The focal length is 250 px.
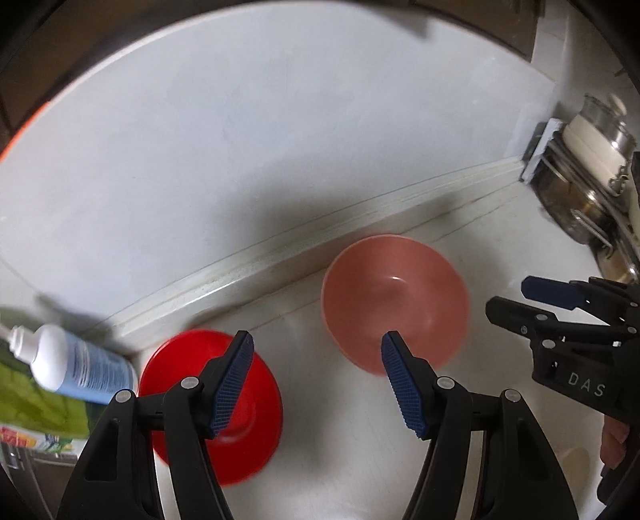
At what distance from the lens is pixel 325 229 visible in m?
0.227

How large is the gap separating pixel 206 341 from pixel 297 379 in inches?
3.38

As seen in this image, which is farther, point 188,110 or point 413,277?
point 413,277

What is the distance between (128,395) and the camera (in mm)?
61

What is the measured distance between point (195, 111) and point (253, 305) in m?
0.185

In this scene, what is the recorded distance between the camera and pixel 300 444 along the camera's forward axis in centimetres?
17.1

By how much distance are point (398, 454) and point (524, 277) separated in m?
0.264

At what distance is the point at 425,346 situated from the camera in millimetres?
192

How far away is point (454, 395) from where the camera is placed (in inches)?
2.57

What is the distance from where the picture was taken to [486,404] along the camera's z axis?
6.3 centimetres

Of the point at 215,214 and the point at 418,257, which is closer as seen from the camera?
the point at 215,214

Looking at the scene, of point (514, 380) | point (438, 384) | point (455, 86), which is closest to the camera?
point (438, 384)

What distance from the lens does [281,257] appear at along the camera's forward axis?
218mm

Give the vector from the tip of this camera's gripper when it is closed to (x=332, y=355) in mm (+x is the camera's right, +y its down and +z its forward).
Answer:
(14, 40, 81)

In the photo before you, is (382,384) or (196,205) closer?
(196,205)

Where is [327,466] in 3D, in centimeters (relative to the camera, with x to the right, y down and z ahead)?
(0.8, 16.3, 15.9)

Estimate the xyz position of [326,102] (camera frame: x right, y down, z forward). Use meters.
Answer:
(0.005, -0.106, 0.128)

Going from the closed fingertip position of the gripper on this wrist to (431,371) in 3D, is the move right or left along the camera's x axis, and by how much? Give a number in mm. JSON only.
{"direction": "right", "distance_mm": 43}

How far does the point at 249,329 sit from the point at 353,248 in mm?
124

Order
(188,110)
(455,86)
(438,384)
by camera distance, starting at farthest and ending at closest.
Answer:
(455,86) → (188,110) → (438,384)

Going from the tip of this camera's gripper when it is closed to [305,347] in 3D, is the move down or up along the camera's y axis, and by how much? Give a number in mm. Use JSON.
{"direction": "down", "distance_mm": 34}

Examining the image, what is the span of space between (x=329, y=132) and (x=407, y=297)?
160 mm

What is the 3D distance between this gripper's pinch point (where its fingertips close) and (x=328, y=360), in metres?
0.091

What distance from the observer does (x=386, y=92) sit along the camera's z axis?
135 millimetres

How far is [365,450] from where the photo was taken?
0.540 ft

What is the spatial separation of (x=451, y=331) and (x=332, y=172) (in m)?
0.161

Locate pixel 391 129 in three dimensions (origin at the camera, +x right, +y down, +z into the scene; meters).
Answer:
(0.059, -0.113, 0.167)
